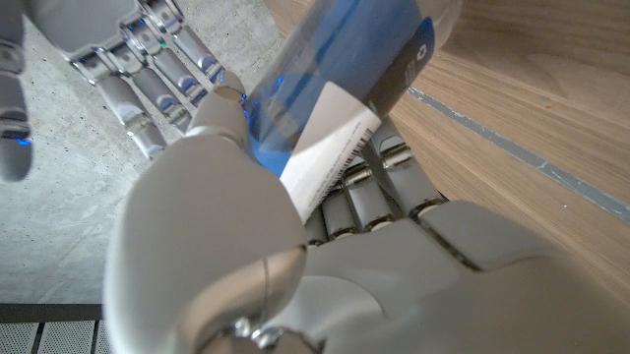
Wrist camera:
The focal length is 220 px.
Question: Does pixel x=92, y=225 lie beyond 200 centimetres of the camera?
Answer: no

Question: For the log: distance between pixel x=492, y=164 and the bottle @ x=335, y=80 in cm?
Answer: 28.7 centimetres

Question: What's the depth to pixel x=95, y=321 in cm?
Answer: 109.4 centimetres

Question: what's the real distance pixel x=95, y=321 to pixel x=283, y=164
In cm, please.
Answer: 159.1 centimetres

